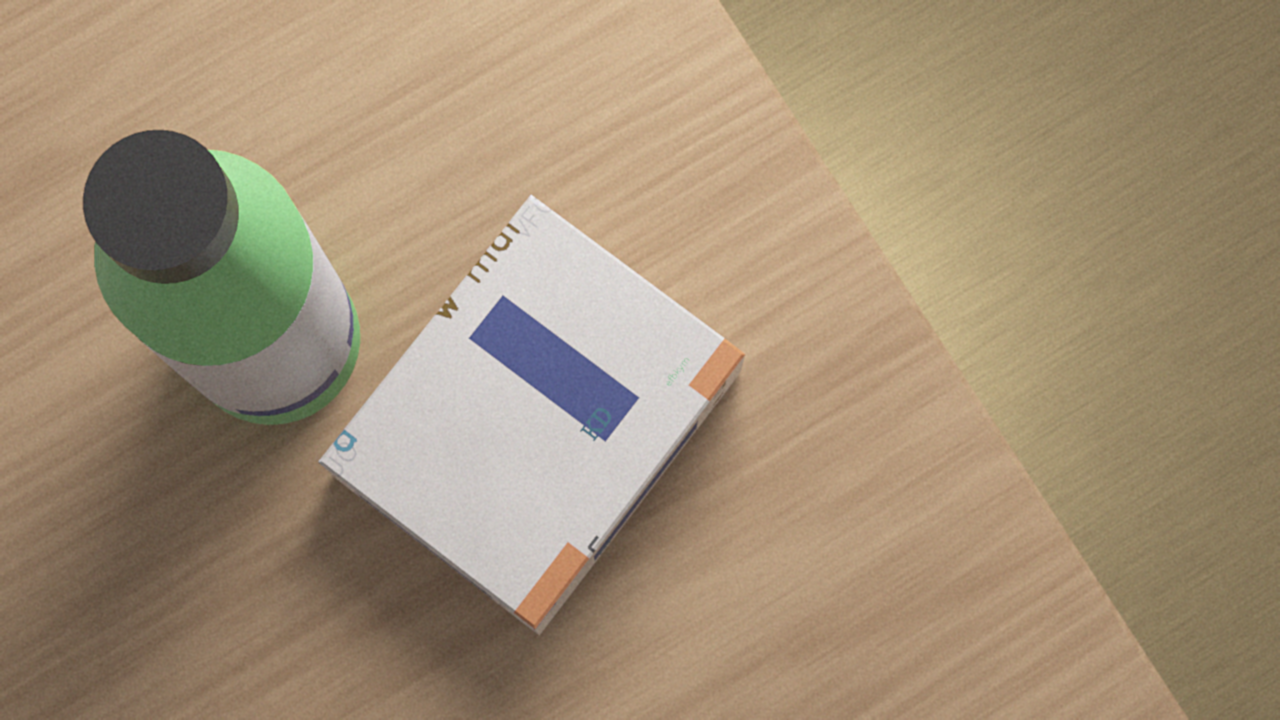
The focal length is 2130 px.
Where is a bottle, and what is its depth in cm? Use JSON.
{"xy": [219, 276], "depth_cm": 45.9}
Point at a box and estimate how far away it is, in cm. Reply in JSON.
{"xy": [534, 413], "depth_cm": 55.4}
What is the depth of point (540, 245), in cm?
56.2
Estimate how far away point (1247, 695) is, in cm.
134.7
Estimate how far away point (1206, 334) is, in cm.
139.1
